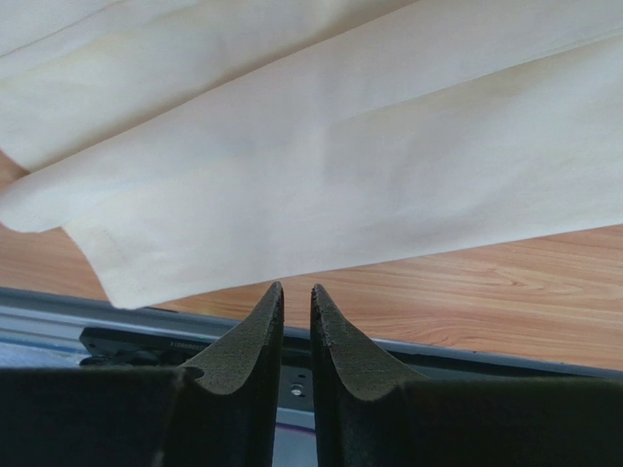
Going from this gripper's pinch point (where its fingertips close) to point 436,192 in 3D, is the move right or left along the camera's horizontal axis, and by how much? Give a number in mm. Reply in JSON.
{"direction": "right", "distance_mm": 63}

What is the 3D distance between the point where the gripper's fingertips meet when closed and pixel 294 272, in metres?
0.102

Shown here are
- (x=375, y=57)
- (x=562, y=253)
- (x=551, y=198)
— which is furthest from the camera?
(x=562, y=253)

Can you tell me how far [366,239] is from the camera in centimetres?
22.4

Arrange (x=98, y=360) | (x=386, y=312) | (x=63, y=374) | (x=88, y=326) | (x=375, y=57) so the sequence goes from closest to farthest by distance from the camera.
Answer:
(x=63, y=374) < (x=375, y=57) < (x=386, y=312) < (x=88, y=326) < (x=98, y=360)

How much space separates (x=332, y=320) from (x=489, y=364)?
250 mm

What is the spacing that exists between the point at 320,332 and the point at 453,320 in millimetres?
194

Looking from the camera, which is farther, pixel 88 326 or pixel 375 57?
pixel 88 326

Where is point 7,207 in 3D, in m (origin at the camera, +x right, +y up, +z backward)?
(-0.164, 0.014, -0.220)

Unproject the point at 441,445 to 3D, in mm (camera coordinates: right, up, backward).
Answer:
(9, -15, -30)

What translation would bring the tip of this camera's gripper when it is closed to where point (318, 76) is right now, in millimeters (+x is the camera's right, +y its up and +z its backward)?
(8, 81, -13)

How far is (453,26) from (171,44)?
10.3 centimetres

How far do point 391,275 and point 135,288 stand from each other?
0.580ft

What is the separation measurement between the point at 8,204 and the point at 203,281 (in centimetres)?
11.7

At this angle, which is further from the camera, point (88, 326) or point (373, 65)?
point (88, 326)

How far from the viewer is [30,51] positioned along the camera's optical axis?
0.552 ft

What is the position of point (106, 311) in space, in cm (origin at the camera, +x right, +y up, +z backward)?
(-16.9, -6.4, -33.9)

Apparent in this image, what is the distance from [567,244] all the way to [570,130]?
0.225ft

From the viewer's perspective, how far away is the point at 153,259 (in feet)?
0.871

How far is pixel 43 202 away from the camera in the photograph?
0.222 meters

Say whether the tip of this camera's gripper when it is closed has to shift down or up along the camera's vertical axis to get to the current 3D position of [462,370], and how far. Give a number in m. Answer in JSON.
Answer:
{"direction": "down", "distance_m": 0.081}

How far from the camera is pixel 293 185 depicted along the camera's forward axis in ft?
0.669

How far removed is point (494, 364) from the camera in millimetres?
310

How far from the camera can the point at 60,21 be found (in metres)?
0.158

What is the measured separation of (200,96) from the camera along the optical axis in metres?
0.174

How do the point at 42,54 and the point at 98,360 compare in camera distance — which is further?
the point at 98,360

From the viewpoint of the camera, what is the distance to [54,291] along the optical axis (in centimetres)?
31.4
